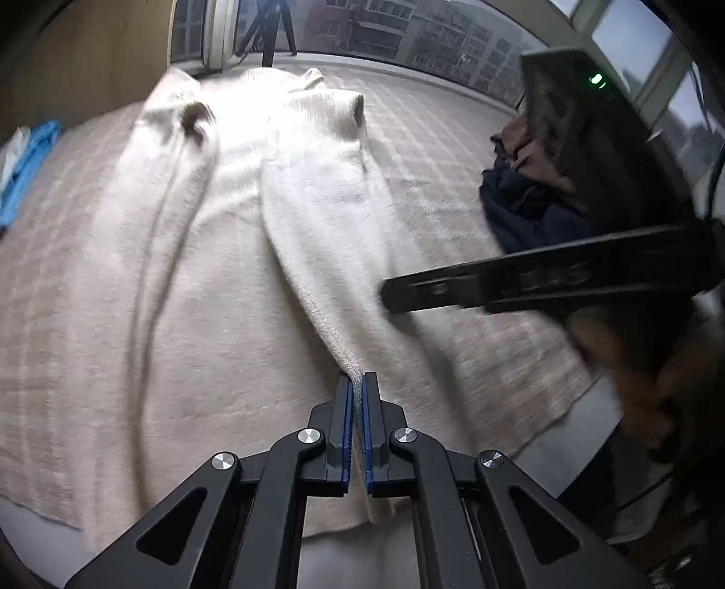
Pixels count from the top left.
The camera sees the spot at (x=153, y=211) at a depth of 152 millimeters.
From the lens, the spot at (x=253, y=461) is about 70 millimeters away.
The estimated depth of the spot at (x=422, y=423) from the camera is 132 millimeters.
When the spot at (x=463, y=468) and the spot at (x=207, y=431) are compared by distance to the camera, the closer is the spot at (x=463, y=468).
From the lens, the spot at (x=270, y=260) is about 163 millimeters away.
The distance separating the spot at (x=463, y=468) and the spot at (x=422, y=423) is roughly 66 millimeters.
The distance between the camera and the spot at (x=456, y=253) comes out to 227 millimeters.
